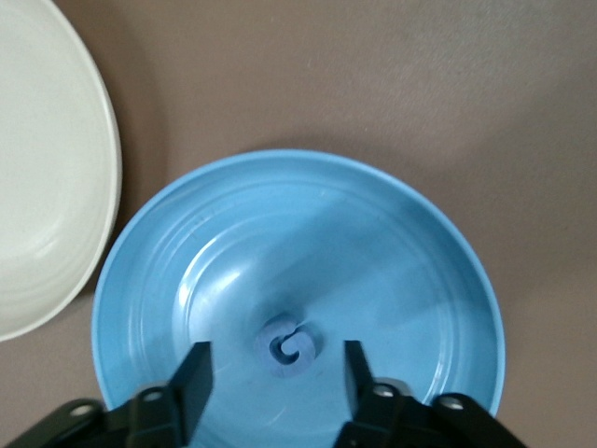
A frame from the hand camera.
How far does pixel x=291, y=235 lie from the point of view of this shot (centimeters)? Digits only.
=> 18.5
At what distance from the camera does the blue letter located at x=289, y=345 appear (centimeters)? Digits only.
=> 18.3
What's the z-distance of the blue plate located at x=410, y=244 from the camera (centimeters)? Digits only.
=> 17.2
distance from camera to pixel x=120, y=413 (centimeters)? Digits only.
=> 11.2
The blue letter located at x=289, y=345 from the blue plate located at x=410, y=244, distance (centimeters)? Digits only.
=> 7.9
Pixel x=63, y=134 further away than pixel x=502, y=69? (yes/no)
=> Yes.
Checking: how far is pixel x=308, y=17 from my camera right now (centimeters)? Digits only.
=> 17.1
